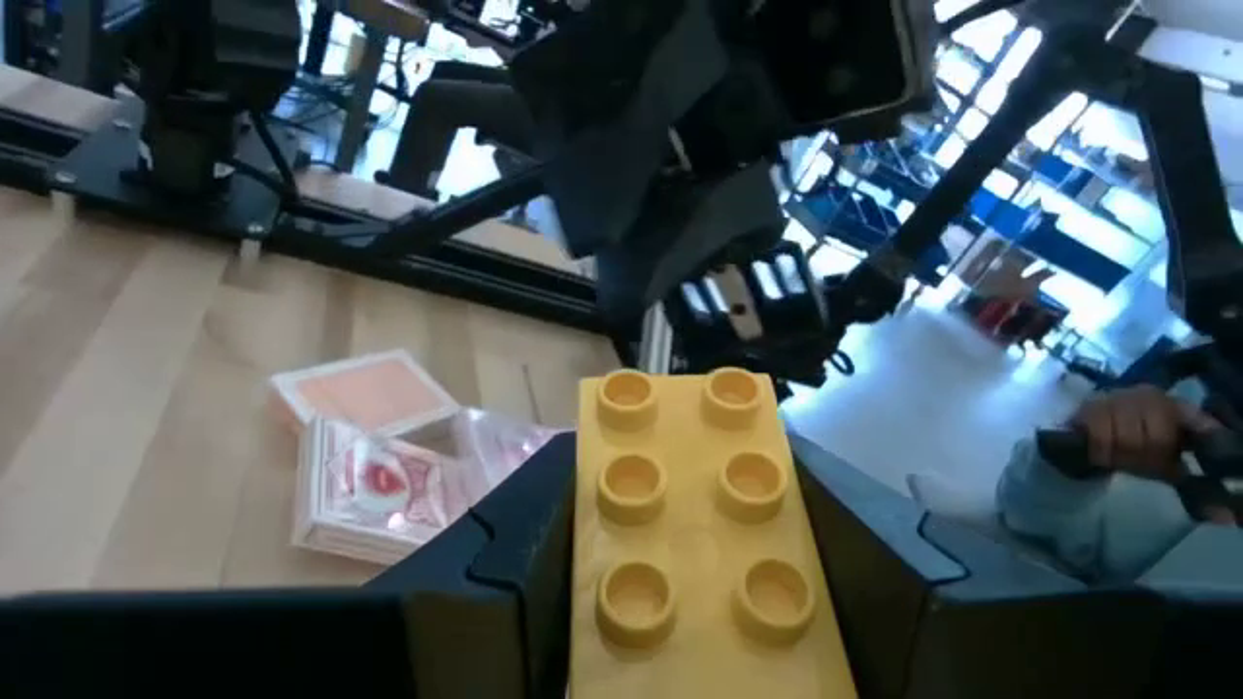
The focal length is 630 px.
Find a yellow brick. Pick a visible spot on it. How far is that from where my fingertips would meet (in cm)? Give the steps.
Where the fingertips would meet: at (684, 465), depth ≈ 11.0 cm
Yellow brick: at (705, 622), depth ≈ 7.5 cm
Forward = object depth − fingertip depth = 7.5 − 11.0 = -3.5 cm
Right of the fingertips ≈ 0.0 cm
Down from the fingertips ≈ 1.3 cm
Total distance = √(forward² + right² + down²) = √((-3.5)² + 0.0² + 1.3²) = 3.7 cm
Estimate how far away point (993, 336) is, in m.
4.53
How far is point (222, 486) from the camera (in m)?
0.30
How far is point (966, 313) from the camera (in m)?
4.51
